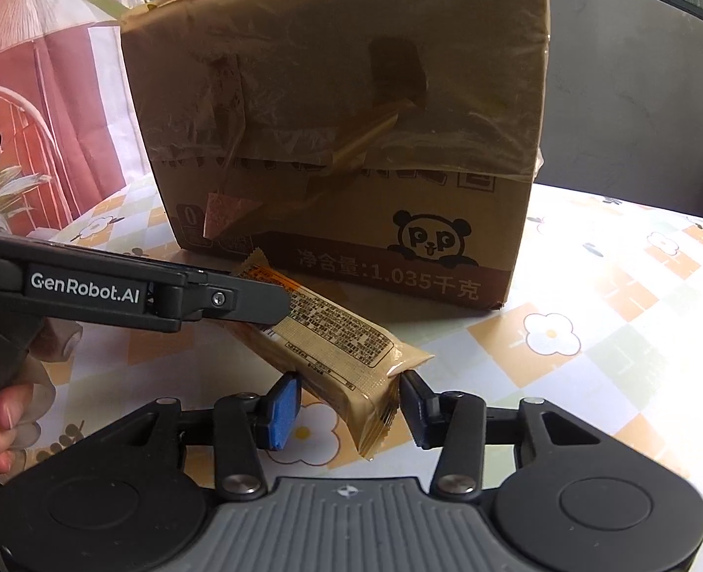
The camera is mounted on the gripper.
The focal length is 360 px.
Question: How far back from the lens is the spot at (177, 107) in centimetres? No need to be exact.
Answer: Approx. 22 cm.

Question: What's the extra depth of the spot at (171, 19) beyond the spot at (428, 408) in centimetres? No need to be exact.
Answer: Approx. 7 cm.

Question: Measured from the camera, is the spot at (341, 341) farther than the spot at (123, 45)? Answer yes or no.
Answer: No.

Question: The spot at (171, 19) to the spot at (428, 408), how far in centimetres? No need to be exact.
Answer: Approx. 26 cm.

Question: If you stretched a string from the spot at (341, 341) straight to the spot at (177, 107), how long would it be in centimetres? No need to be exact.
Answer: Approx. 21 cm.

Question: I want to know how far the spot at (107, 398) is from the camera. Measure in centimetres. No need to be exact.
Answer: Approx. 20 cm.

